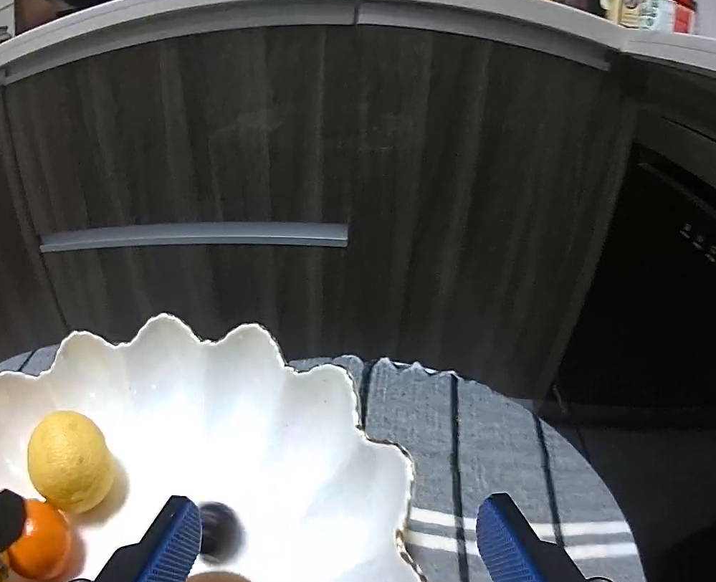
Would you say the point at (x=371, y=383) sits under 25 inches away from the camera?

Yes

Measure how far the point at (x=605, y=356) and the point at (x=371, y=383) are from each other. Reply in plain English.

Straight-line distance, the point at (x=605, y=356) to the point at (x=371, y=383): 17.8 inches.

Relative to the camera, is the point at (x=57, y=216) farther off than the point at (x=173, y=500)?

Yes

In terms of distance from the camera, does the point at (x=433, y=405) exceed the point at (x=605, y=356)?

No

